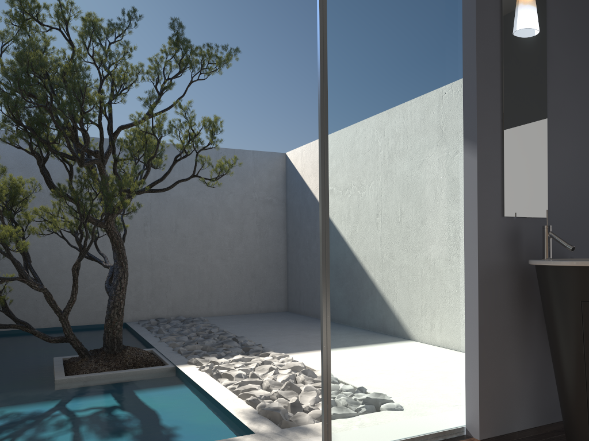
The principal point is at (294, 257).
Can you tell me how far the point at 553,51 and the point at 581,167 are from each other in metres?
0.71

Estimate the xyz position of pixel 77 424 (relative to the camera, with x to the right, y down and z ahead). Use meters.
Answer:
(-1.38, 1.06, 3.23)

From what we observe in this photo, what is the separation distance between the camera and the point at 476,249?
8.99 feet

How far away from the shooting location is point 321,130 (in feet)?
7.96

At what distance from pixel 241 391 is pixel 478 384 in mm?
1707

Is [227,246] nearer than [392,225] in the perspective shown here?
No

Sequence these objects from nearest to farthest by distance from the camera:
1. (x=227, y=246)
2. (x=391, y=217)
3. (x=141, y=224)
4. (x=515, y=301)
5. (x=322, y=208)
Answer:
(x=322, y=208)
(x=391, y=217)
(x=515, y=301)
(x=141, y=224)
(x=227, y=246)

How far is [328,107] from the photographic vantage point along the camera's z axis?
2.46 m

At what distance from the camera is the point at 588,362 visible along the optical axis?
2386 millimetres

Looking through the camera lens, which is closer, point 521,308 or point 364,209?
point 364,209

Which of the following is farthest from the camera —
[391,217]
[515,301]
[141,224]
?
[141,224]

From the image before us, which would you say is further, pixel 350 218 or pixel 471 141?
pixel 471 141

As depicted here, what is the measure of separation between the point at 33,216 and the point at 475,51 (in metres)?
4.13

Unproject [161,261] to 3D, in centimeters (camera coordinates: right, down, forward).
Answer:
(-207, 7, 790)

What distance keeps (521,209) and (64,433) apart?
118 inches

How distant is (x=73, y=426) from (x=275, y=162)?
6.25m

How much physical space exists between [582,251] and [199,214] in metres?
6.06

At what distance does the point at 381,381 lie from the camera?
2603mm

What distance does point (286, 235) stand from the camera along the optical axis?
8.83m

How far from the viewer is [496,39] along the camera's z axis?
9.14ft

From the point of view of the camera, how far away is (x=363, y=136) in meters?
2.55

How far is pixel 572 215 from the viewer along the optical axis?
10.1ft

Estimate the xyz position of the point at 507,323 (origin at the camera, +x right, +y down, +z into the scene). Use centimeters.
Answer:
(119, 37, 284)
